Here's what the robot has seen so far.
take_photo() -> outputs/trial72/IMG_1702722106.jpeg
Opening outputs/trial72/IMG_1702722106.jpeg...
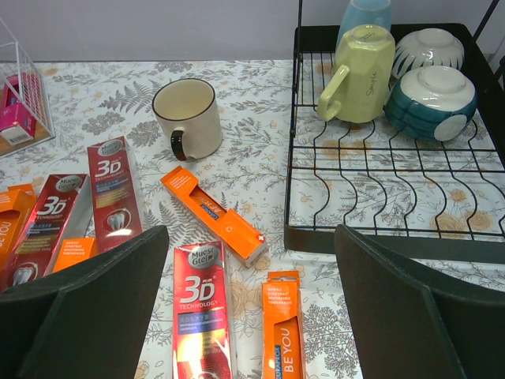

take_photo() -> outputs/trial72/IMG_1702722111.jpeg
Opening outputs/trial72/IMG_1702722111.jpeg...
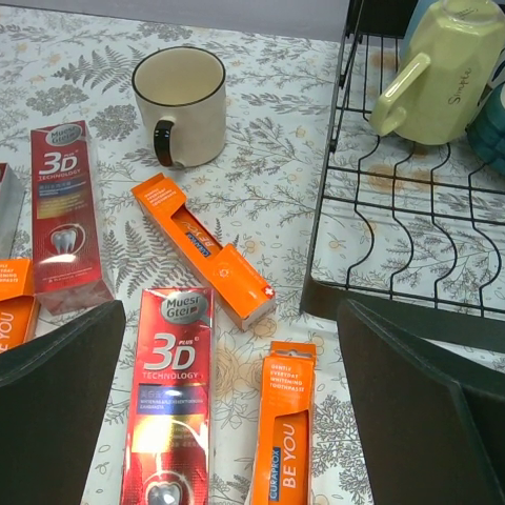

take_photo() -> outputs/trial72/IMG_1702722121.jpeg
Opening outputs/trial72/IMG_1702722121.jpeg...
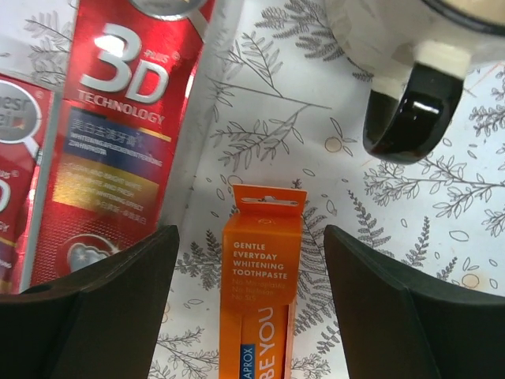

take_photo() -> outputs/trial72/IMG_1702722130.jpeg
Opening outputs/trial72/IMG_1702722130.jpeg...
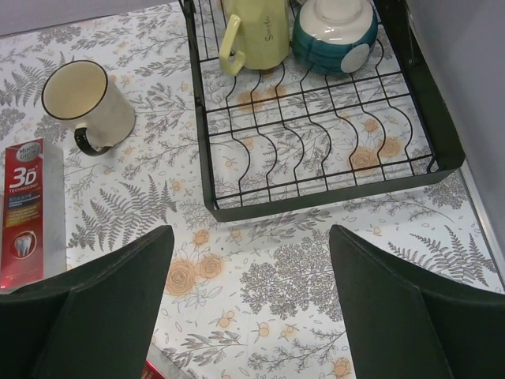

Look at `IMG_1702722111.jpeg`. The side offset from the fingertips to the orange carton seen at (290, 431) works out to 42 millimetres right.
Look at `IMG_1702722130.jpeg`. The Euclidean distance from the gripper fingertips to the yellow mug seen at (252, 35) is 319 millimetres.
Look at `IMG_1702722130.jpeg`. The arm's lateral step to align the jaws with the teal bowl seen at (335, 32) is 102 millimetres right.
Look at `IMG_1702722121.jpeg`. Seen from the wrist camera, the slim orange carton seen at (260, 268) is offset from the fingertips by 5 millimetres right.
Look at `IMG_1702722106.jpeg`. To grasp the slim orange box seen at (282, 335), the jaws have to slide right.
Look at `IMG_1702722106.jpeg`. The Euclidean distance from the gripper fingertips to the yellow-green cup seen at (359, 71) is 333 millimetres.
